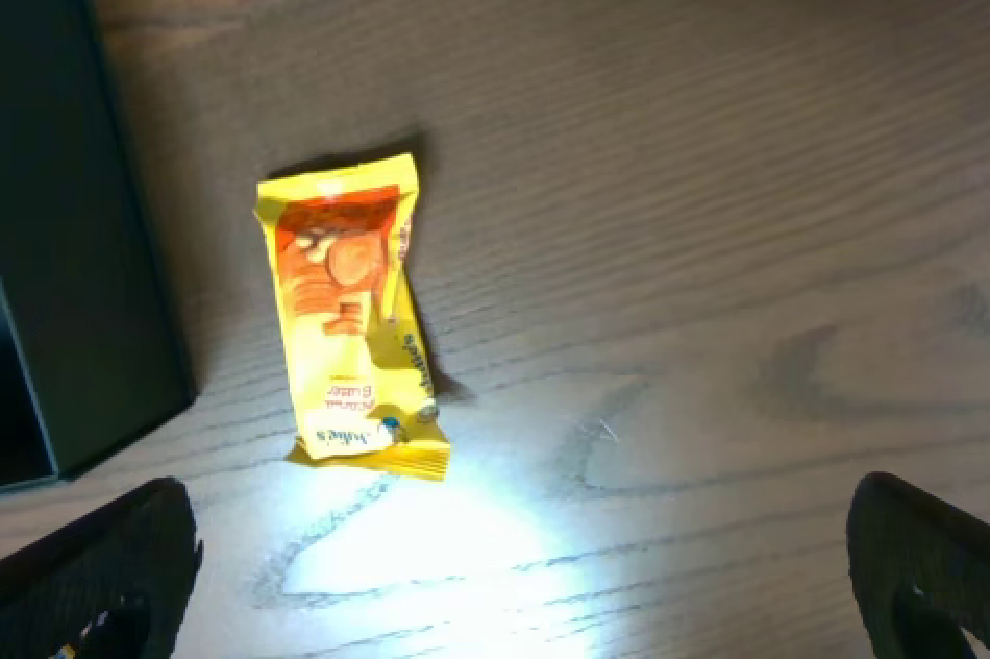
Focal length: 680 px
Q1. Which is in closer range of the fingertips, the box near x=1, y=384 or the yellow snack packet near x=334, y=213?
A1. the yellow snack packet

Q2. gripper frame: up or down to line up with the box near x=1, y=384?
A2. down

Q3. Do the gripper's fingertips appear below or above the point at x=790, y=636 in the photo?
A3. above

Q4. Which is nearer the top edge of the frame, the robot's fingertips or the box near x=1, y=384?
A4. the box near x=1, y=384

